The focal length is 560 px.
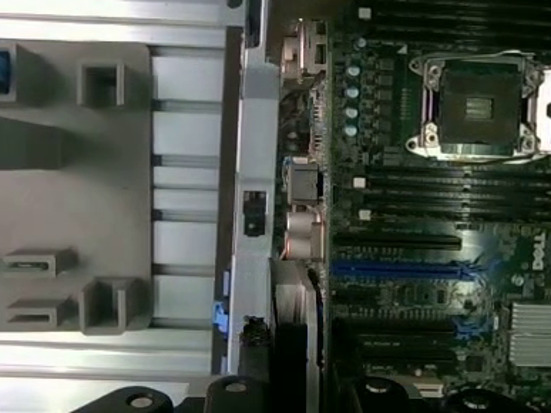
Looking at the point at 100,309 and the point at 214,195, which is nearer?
the point at 100,309

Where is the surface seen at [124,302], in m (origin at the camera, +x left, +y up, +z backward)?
(0.100, -0.063, -0.373)

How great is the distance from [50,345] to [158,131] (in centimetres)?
17.7

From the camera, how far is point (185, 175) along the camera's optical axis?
410 millimetres

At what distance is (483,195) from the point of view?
0.40m

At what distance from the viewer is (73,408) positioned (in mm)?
422

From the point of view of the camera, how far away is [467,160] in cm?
39.5

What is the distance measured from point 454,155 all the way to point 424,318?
0.384 ft

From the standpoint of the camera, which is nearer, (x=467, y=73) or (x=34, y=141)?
(x=34, y=141)

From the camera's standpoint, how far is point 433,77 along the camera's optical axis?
0.39 meters

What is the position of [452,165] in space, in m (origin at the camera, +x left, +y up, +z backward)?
(-0.124, 0.029, -0.395)

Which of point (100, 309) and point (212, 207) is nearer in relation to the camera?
point (100, 309)

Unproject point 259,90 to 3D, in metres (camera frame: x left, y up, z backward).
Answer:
(0.007, 0.051, -0.242)

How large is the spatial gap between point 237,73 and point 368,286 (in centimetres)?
17.6

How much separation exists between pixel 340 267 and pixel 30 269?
214mm

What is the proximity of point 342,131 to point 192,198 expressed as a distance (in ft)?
0.39

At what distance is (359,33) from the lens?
38.4 cm

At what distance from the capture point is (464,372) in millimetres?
408

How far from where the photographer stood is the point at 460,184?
1.301ft

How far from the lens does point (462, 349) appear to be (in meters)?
0.41

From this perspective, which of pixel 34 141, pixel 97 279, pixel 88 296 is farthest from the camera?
pixel 97 279

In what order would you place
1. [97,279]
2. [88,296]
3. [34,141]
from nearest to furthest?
[34,141] < [88,296] < [97,279]

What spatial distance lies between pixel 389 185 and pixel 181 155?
15.1 cm
